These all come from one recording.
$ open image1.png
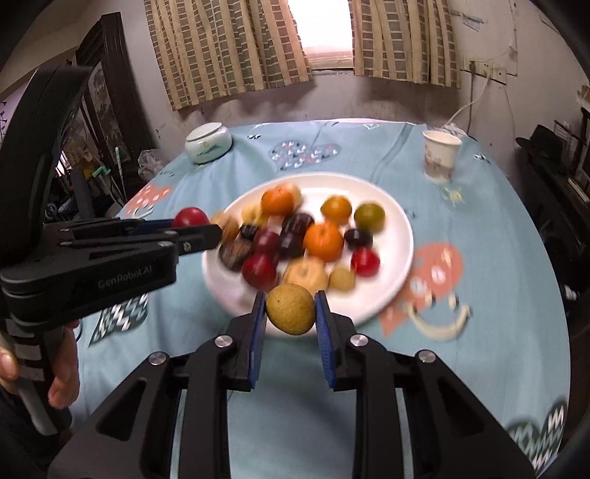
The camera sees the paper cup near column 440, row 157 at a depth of 299 millimeters.
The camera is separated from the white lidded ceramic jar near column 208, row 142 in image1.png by 525 millimeters.
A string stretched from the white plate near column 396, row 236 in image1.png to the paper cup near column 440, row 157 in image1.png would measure 184 millimeters.
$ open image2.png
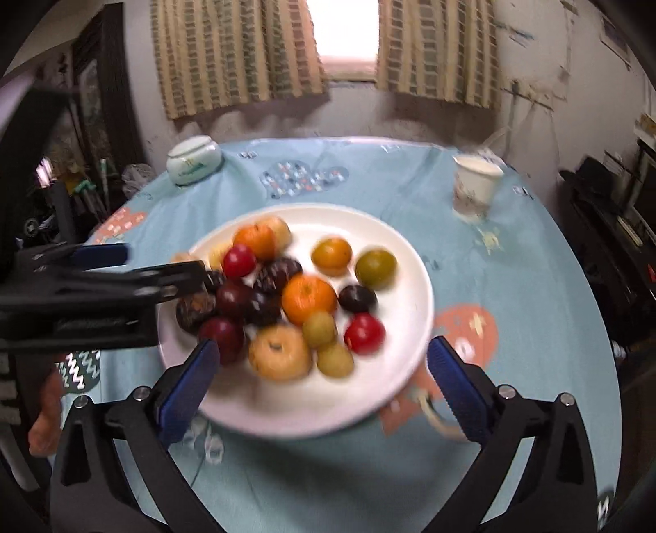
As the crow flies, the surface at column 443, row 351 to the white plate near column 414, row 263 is 144 millimeters.
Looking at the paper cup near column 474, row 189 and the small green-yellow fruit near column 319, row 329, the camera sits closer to the small green-yellow fruit.
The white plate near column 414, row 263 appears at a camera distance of 228 millimeters.
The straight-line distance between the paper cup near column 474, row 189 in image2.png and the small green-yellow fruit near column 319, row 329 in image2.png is 267 millimeters.
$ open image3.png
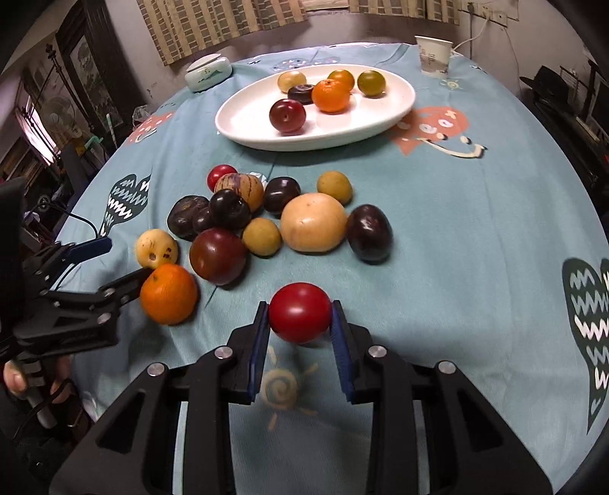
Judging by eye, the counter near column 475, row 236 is 136 millimeters from the camera.
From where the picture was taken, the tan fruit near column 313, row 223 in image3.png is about 145 millimeters away.
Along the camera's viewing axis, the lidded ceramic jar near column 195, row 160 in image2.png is 459 millimeters out.
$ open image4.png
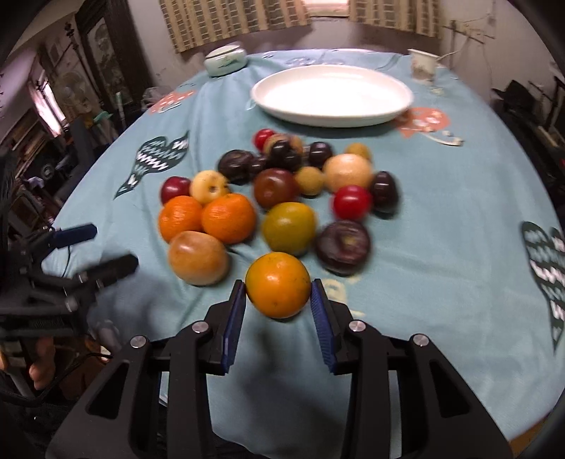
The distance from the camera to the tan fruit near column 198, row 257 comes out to 140 millimeters.
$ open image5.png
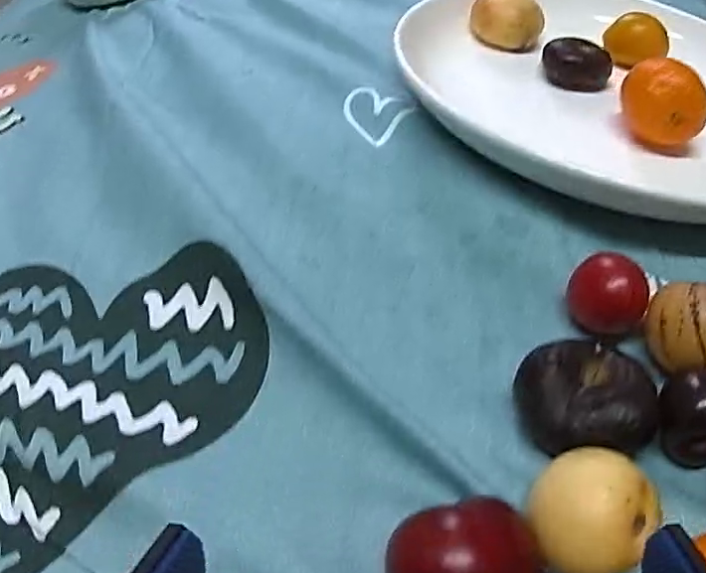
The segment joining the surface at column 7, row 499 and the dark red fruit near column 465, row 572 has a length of 158 millimeters.
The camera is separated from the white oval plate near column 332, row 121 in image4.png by 225 millimeters.
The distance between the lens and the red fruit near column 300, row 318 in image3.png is 104 millimeters.
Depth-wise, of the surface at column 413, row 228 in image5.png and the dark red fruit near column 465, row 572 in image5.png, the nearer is the dark red fruit near column 465, row 572 in image5.png.
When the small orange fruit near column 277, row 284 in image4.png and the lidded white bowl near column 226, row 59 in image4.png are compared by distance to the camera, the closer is the small orange fruit.
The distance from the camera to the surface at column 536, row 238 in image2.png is 256 millimeters.
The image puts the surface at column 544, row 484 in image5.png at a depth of 149 millimeters.
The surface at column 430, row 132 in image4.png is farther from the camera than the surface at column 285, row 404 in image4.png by 125 millimeters.
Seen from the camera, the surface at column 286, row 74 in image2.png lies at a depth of 744 millimeters.
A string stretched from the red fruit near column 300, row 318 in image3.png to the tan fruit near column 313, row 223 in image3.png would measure 63 millimeters.
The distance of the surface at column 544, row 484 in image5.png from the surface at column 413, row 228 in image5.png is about 135 millimeters.
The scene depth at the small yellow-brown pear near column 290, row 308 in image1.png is 110 millimeters.
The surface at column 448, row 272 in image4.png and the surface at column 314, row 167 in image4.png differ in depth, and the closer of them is the surface at column 448, row 272 in image4.png.
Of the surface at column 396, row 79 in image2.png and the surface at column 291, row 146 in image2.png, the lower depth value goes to the surface at column 291, row 146 in image2.png.
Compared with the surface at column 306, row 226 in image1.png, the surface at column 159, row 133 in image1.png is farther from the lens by 1086 millimeters.
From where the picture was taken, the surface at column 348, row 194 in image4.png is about 161 millimeters away.
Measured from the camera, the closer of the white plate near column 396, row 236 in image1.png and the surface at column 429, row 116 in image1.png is the white plate near column 396, row 236 in image1.png.
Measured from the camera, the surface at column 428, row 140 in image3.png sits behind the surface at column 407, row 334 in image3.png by 84 millimeters.
